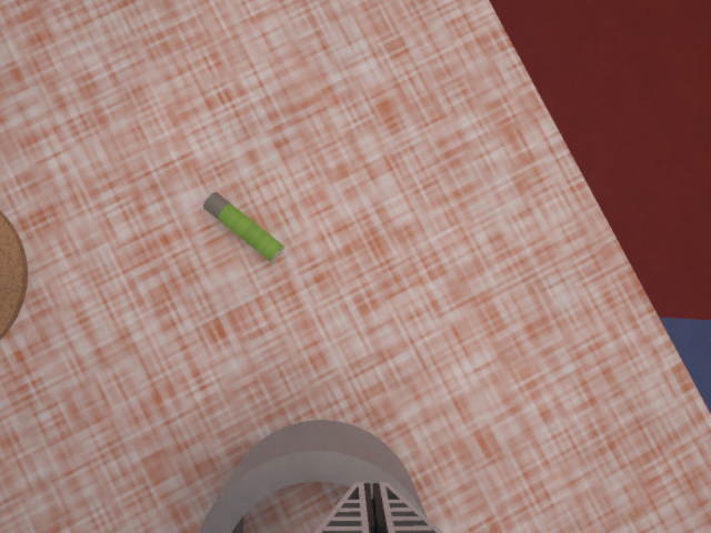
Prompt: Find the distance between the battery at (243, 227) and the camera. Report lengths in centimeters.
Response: Its depth is about 23.2 centimeters.

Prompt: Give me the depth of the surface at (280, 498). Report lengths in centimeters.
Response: The depth is 23.4 centimeters.

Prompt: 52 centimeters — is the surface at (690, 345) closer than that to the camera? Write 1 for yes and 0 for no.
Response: 0

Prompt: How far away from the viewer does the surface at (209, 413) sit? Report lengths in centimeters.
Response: I'd estimate 23.6 centimeters.

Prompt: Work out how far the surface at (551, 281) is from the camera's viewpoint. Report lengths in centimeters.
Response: Its depth is about 24.6 centimeters.

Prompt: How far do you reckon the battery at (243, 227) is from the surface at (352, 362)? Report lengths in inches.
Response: Around 3.4 inches, point to point.

